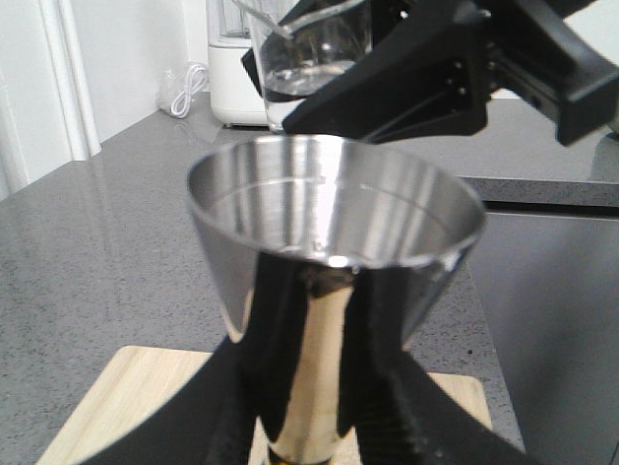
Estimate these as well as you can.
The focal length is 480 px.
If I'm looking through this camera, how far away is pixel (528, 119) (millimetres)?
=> Approximately 1040 mm
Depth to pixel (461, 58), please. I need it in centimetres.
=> Approximately 16.1 cm
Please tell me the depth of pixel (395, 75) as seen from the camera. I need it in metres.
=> Approximately 0.160 m
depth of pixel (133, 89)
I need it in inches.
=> Approximately 38.3 in
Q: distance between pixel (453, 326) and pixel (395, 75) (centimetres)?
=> Approximately 32.3 cm
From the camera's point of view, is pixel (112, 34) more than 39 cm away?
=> Yes
